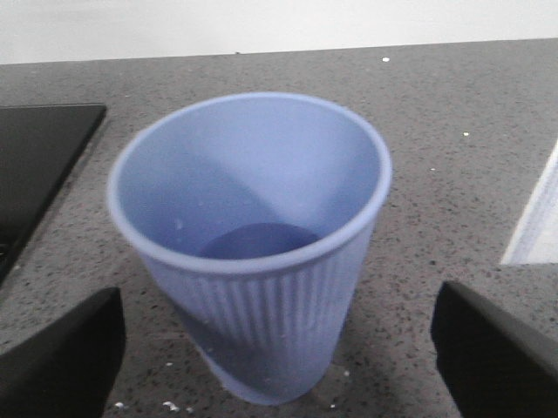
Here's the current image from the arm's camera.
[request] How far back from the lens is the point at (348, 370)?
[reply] Maybe 18.8 centimetres.
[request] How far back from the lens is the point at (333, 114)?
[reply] Maybe 14.5 centimetres.
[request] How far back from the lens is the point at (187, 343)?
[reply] Maybe 20.2 centimetres.
